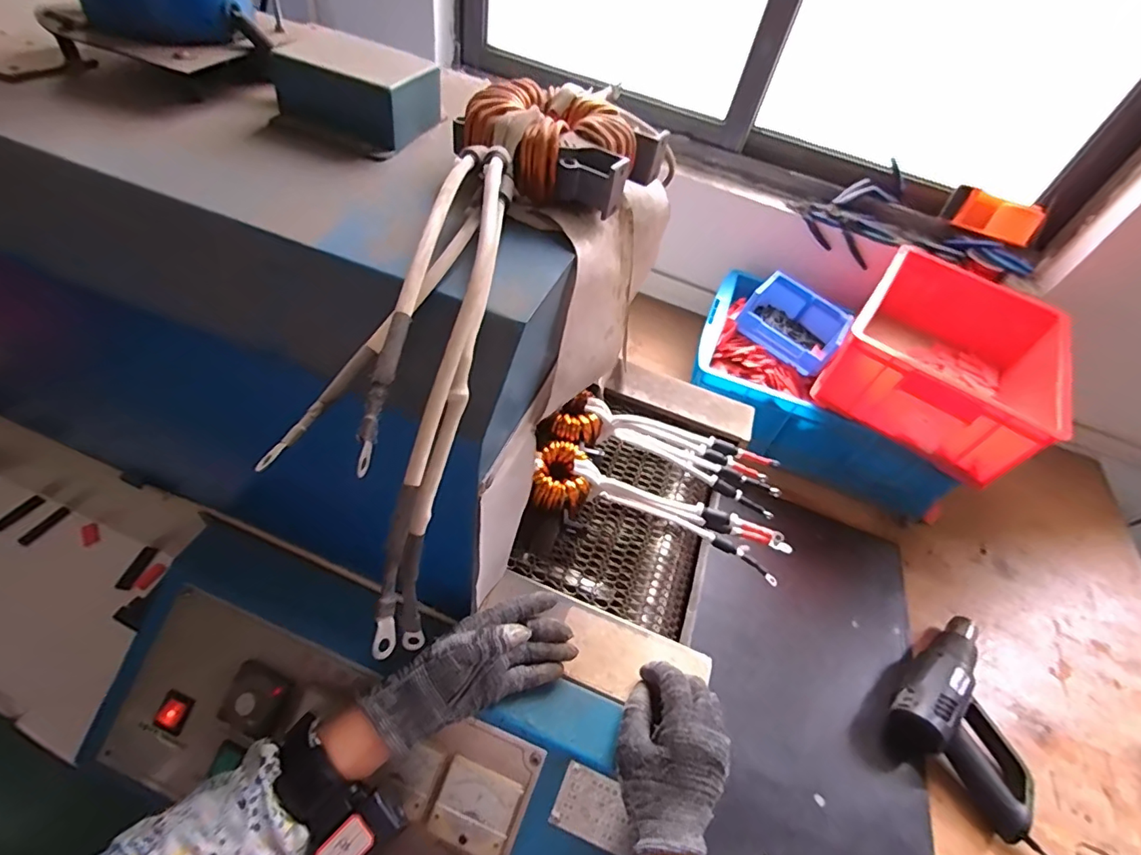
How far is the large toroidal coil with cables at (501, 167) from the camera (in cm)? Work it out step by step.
Opposite edges: (668, 143), (371, 652)
Physical span ≈ 35.7 cm
Span in pixels = sqrt((668 - 371)^2 + (652 - 143)^2) = 589 px
Focal length ≈ 500 px
Distance from the camera = focal length * physical span / span in pixels = 500 * 35.7 / 589 = 30.3 cm
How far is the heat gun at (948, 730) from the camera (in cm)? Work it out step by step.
Opposite edges: (952, 618), (1039, 851)
Physical span ≈ 34.2 cm
Span in pixels = sqrt((1039 - 952)^2 + (851 - 618)^2) = 249 px
Distance from the camera = focal length * physical span / span in pixels = 500 * 34.2 / 249 = 68.7 cm
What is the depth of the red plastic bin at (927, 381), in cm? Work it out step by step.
Opposite edges: (855, 318), (1072, 434)
Physical span ≈ 42.9 cm
Span in pixels = sqrt((1072 - 855)^2 + (434 - 318)^2) = 246 px
Distance from the camera = focal length * physical span / span in pixels = 500 * 42.9 / 246 = 87.2 cm
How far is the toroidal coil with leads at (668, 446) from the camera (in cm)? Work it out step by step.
Opposite edges: (561, 408), (779, 492)
Physical span ≈ 29.5 cm
Span in pixels = sqrt((779 - 561)^2 + (492 - 408)^2) = 234 px
Distance from the camera = focal length * physical span / span in pixels = 500 * 29.5 / 234 = 63.0 cm
